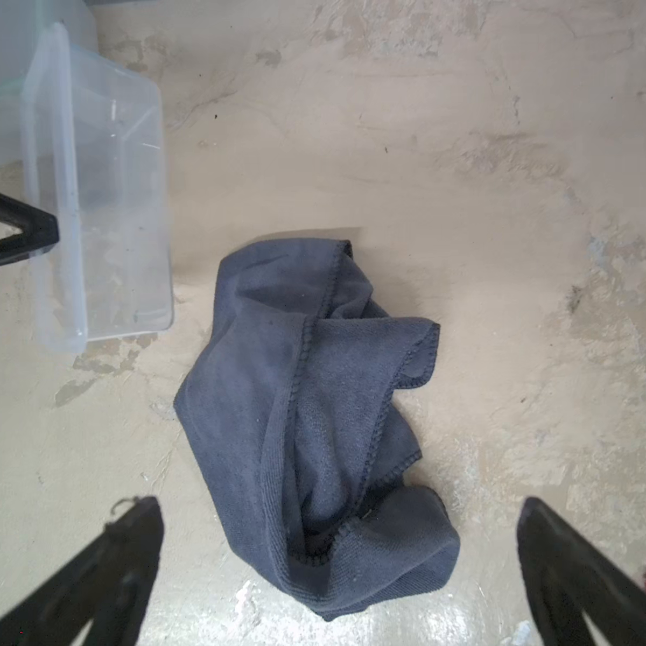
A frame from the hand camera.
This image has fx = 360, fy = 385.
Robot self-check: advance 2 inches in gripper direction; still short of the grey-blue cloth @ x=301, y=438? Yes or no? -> yes
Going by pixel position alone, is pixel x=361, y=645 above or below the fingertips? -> In the photo, pixel x=361, y=645 is below the fingertips.
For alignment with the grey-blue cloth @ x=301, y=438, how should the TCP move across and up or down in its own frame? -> In the gripper's frame, pointing the fingers straight at the grey-blue cloth @ x=301, y=438 calls for a shift of 1.0 inches to the left and 2.6 inches down.
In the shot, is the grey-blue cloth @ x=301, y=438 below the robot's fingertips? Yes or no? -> No.
